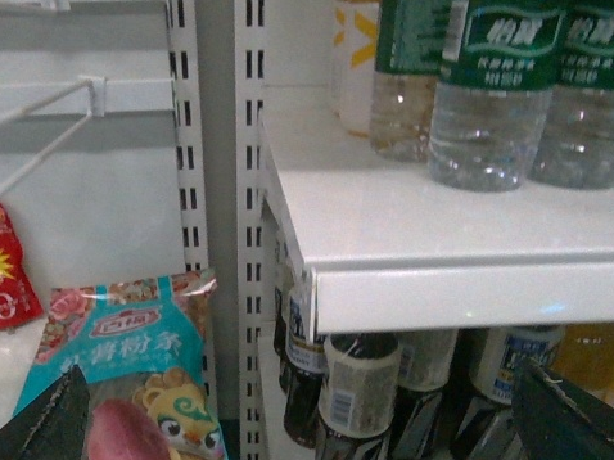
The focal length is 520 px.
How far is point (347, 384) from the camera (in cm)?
38.8
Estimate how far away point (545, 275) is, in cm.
25.5
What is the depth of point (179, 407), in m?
0.44
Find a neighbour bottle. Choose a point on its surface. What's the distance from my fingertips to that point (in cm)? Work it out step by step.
Where the fingertips would meet: pixel (295, 397), depth ≈ 10.0 cm
Neighbour bottle: pixel (505, 30), depth ≈ 27.9 cm
Ahead = object depth - fingertip depth = 27.9 - 10.0 = 17.9 cm
Right of the fingertips ≈ 12.9 cm
Down from the fingertips ≈ -15.9 cm
Straight-line distance = sqrt(ahead^2 + right^2 + down^2) = sqrt(17.9^2 + 12.9^2 + (-15.9)^2) = 27.2 cm
